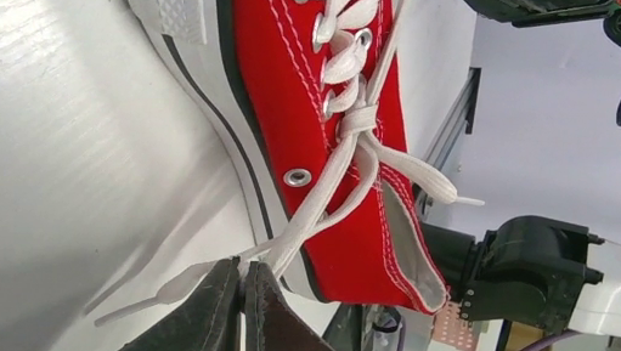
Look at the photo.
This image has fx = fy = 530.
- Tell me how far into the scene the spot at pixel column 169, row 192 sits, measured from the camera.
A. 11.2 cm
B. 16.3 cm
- B
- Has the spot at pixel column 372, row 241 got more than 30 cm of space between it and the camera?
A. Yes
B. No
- B
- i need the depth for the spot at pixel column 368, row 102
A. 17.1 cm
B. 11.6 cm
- A
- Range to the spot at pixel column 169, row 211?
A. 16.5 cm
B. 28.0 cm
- A
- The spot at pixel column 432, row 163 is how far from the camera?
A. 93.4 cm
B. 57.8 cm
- B
